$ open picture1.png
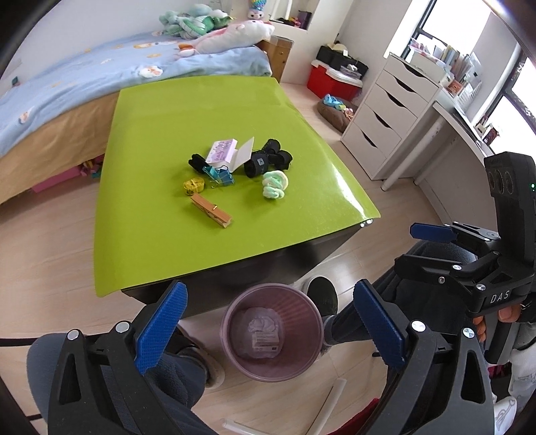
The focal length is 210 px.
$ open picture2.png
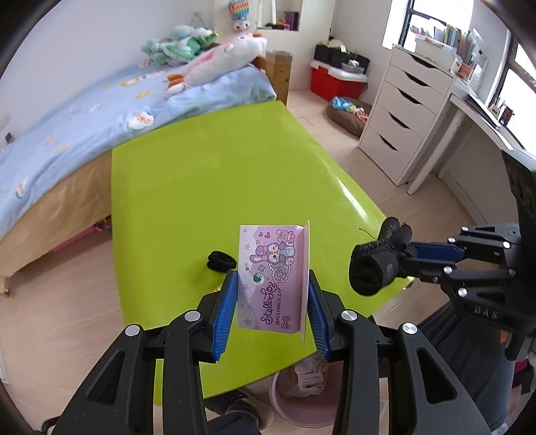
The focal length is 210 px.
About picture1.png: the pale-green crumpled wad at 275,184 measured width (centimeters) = 3.7
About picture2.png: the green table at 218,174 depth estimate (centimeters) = 36.3
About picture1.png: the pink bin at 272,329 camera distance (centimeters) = 52.4
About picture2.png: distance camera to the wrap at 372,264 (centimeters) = 13.2
